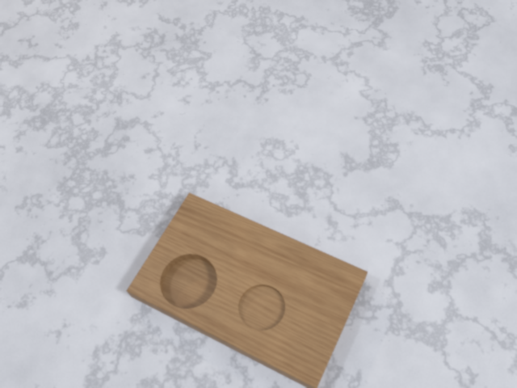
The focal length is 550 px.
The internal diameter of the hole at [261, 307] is 3.1 cm.
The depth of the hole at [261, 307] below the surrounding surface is 0.4 cm.
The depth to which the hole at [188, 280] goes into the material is 0.9 cm.
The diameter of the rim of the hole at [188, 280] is 3.9 cm.
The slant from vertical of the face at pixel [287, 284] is 90 degrees.
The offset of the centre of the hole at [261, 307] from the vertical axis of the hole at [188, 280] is 5.3 cm.
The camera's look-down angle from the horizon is 61 degrees.
